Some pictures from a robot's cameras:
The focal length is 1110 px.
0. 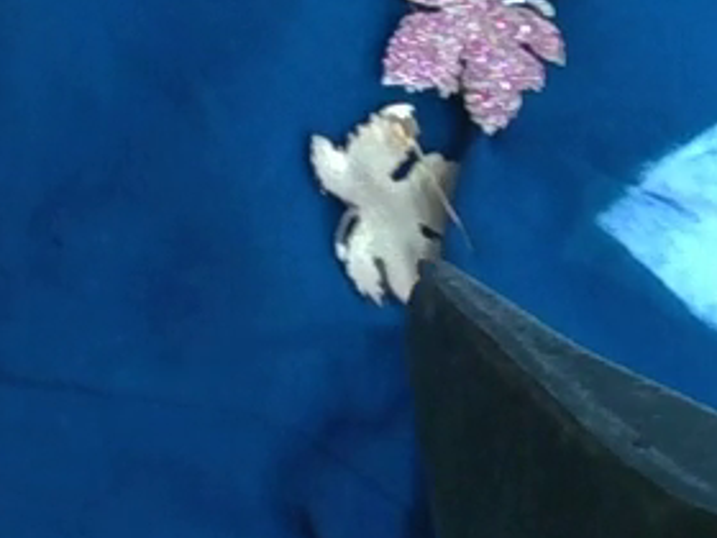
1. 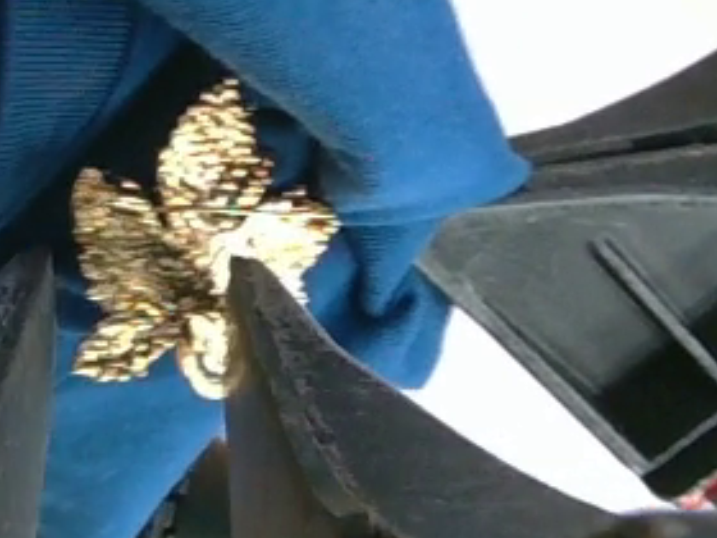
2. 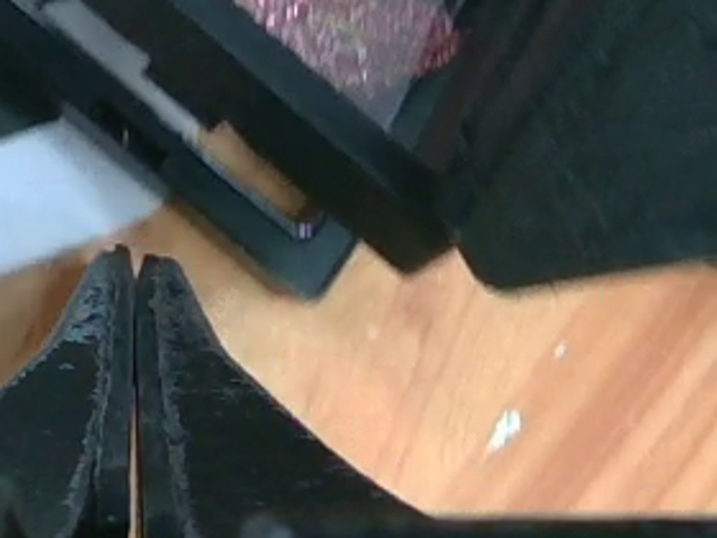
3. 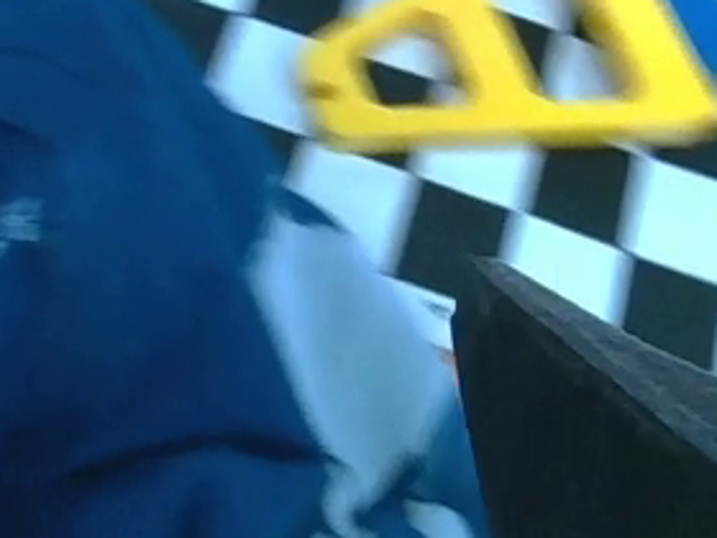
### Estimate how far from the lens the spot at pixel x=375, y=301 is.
About 33.6 cm

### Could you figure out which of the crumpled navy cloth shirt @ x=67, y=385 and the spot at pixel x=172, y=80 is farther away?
The spot at pixel x=172, y=80

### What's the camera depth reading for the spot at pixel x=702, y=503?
About 9.4 cm

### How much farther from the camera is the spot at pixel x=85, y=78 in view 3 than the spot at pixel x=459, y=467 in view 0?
16.9 cm

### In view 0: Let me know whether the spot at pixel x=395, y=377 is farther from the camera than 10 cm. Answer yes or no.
Yes

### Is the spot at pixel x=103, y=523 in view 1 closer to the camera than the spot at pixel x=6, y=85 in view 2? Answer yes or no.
No

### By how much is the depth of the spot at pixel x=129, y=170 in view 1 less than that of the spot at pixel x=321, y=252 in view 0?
8.6 cm

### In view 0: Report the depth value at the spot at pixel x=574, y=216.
About 25.3 cm

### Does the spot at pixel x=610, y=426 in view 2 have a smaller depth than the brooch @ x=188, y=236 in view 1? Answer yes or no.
No

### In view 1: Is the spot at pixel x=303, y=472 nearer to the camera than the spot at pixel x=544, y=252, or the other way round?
The spot at pixel x=303, y=472

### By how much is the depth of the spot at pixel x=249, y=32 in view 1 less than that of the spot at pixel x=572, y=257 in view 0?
13.0 cm

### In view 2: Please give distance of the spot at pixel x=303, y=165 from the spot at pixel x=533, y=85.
About 3.6 cm

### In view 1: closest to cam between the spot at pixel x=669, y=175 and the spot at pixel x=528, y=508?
The spot at pixel x=528, y=508

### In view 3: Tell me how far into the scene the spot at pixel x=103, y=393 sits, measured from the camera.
About 26.8 cm

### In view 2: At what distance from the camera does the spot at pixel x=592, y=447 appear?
About 18.3 cm

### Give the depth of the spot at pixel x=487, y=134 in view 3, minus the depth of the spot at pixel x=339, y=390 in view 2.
21.0 cm

